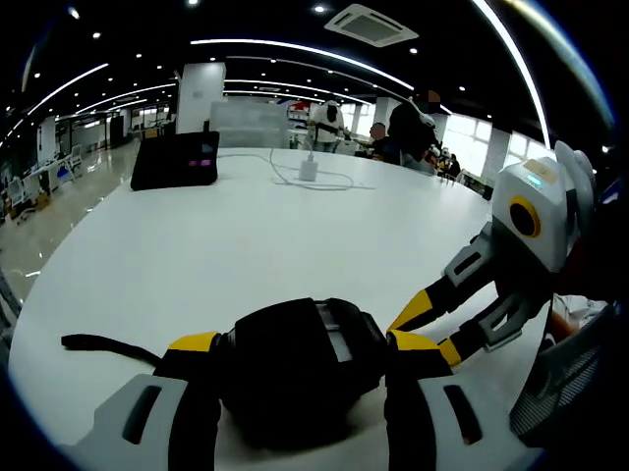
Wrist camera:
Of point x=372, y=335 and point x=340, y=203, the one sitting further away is point x=340, y=203.
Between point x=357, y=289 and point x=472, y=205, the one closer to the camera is point x=357, y=289.
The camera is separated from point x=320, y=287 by 8.7 inches.
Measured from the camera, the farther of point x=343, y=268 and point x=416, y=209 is point x=416, y=209.
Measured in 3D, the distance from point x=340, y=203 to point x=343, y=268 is 8.7 inches.
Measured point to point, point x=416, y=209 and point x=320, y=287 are 16.9 inches apart.
